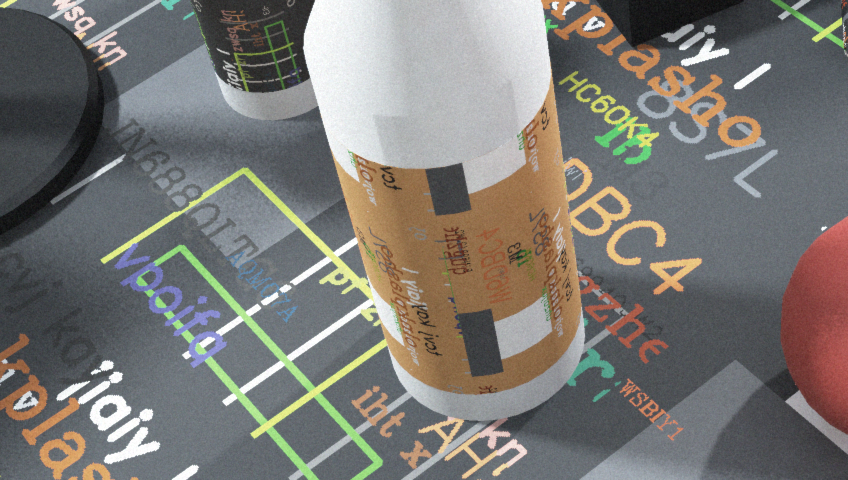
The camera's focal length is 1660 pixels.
Pick the farther one: the spot at 253,103 or the spot at 485,272. The spot at 253,103, I'd say.
Check whether the distance from the camera to the spot at 608,267 exceeds 300 mm. Return a boolean. true
The spot at 6,51 and the spot at 510,395: which one is nearer to the camera? The nearer one is the spot at 510,395.
From the camera, how far is the spot at 565,59? Somewhere near 626 mm.
